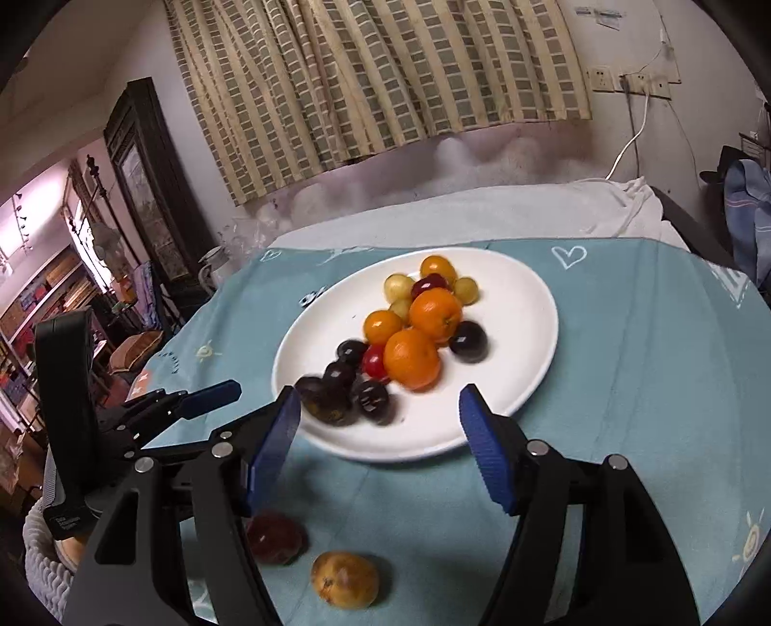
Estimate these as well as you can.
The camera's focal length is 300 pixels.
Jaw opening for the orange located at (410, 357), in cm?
The orange located at (410, 357): about 4.0 cm.
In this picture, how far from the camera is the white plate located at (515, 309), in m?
It's roughly 0.247 m from the lens.
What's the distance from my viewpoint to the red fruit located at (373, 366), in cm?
I'd say 23.3 cm.
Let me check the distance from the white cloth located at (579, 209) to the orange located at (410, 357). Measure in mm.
That's roughly 357 mm.
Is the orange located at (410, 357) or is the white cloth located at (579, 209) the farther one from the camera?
the white cloth
